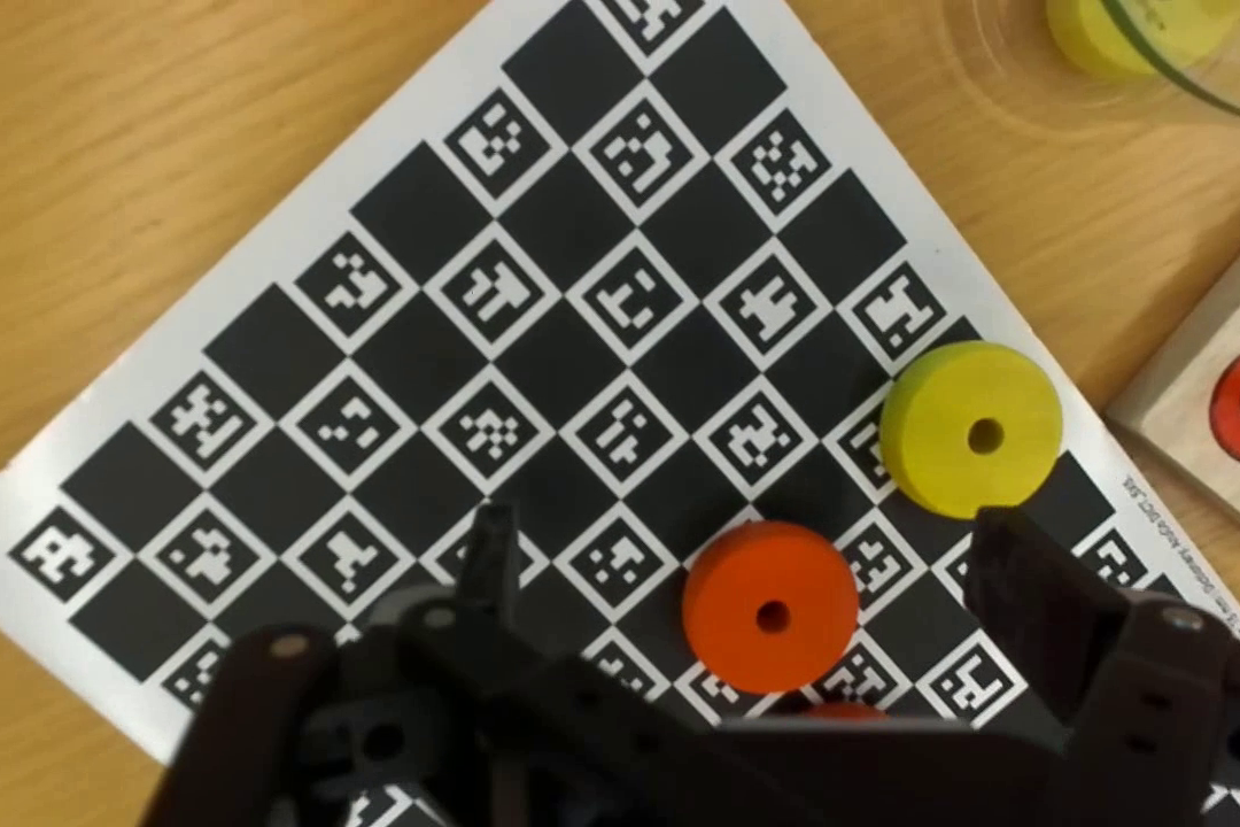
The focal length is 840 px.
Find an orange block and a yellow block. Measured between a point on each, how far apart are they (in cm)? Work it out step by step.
Orange block: pixel (769, 608), depth: about 18.2 cm
Yellow block: pixel (971, 426), depth: about 17.8 cm
Gap across the image: about 5.7 cm
Depth gap = 18.2 - 17.8 = 0.4 cm
Total distance = sqrt(gap across the image^2 + depth gap^2) = sqrt(5.7^2 + 0.4^2) = 5.7 cm
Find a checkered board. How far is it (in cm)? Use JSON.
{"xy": [424, 344], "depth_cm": 16.9}
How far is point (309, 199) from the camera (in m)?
0.162
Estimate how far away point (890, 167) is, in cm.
17.0
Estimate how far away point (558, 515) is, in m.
0.178
